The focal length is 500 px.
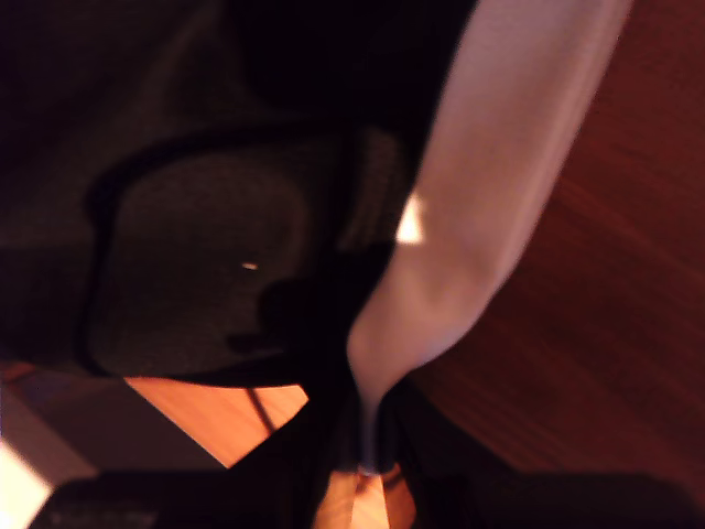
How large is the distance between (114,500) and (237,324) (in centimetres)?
8.0

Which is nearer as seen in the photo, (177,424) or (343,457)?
(343,457)

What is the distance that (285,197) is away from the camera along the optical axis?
11.7 centimetres

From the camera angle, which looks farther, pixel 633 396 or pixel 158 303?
pixel 158 303

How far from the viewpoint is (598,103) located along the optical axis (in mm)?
92

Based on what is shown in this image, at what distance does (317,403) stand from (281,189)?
49 mm

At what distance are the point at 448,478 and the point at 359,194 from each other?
2.48 inches

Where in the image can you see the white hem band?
(485,200)

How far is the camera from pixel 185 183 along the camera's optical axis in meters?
0.125

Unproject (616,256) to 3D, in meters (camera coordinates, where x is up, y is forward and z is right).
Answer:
(0.002, 0.098, 0.050)

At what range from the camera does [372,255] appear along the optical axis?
0.114 m

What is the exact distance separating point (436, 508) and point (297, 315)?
6.6cm

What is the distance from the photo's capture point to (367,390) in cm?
11.7

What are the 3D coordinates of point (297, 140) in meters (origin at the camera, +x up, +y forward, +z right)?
(0.028, 0.111, -0.014)

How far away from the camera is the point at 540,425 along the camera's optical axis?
0.373ft

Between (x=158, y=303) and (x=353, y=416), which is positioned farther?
(x=158, y=303)

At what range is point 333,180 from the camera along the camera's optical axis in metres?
0.111

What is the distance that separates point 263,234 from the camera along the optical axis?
12.2 centimetres
